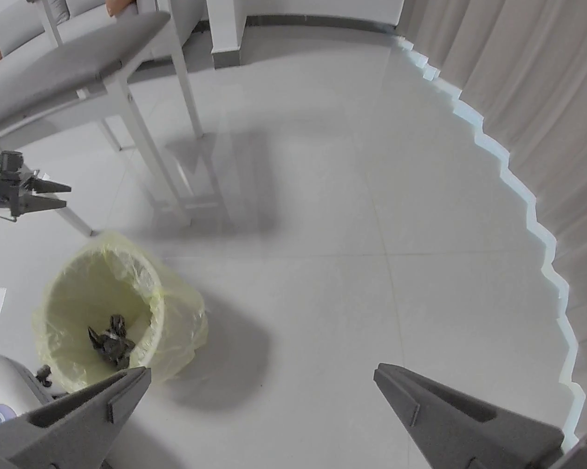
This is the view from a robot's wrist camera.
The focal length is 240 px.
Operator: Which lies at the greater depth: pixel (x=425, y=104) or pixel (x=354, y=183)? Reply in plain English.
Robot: Pixel (x=425, y=104) lies farther out.
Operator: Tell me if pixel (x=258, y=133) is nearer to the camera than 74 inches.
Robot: Yes.
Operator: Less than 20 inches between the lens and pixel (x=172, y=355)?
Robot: Yes.
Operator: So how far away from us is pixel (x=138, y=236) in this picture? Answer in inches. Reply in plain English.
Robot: I'd say 23.0 inches.
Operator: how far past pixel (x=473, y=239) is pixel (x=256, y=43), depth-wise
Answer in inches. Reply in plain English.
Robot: Pixel (x=256, y=43) sits 24.0 inches further back.
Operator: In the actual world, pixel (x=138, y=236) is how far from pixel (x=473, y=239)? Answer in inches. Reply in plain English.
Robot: Straight line: 38.4 inches.
